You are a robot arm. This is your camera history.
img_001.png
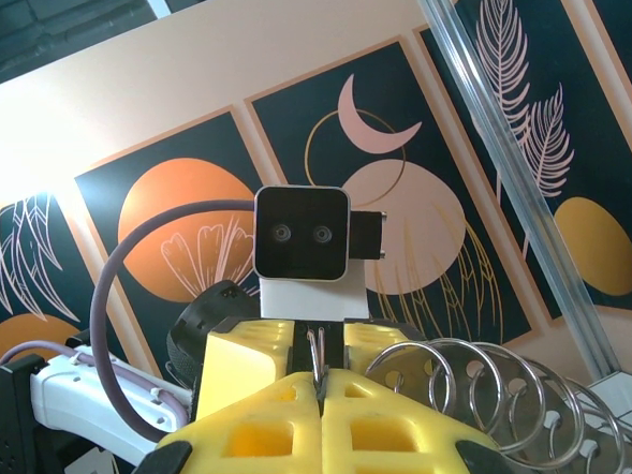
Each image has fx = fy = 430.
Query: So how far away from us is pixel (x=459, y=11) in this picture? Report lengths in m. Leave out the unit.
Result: 0.774
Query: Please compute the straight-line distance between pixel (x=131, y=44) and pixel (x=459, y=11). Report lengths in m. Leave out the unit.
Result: 0.604
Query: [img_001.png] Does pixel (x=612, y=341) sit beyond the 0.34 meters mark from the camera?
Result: yes
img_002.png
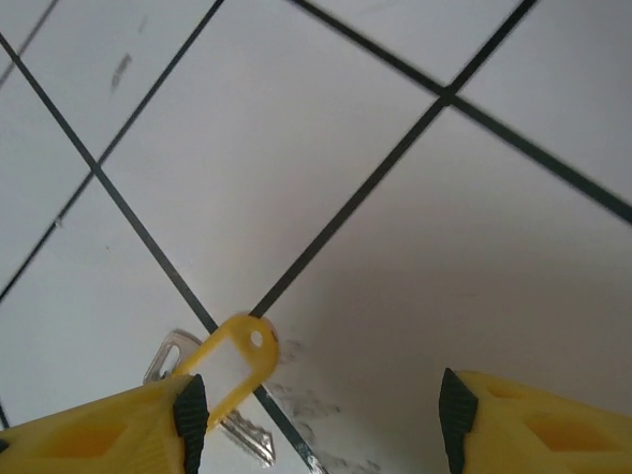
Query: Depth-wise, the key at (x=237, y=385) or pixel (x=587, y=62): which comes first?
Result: pixel (x=587, y=62)
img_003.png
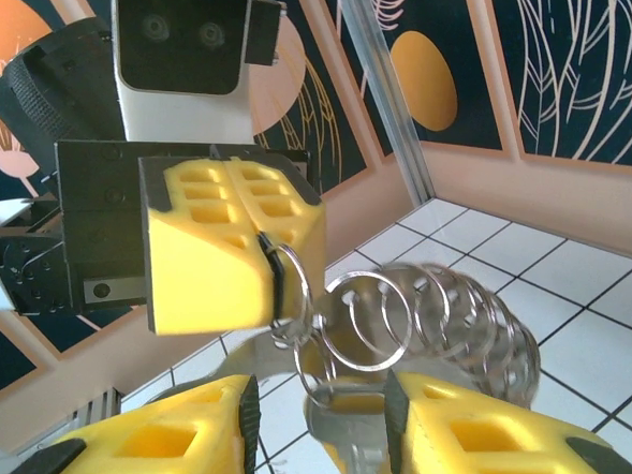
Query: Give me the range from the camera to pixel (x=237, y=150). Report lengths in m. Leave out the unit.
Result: 0.153
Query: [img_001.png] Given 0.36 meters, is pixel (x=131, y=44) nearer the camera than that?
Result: no
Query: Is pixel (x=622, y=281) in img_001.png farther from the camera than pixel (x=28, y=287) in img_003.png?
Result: yes
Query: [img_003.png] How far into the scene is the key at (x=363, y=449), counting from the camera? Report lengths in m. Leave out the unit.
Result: 0.099
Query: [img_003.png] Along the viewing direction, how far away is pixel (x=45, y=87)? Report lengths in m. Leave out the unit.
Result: 0.200
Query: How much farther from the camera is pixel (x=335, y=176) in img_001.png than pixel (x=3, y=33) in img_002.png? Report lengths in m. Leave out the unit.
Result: 0.564
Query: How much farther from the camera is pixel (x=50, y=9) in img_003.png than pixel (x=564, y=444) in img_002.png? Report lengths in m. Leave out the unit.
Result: 0.519
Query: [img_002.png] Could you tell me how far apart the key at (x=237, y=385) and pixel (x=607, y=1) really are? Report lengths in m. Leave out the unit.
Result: 0.145
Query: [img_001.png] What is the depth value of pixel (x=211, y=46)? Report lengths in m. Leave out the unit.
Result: 0.780
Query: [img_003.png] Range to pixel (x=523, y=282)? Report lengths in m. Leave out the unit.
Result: 0.564
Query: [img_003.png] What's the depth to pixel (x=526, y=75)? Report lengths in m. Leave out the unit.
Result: 0.545
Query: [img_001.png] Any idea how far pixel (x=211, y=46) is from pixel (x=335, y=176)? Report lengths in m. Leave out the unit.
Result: 0.331
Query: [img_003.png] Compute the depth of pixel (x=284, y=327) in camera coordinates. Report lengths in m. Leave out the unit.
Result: 0.102
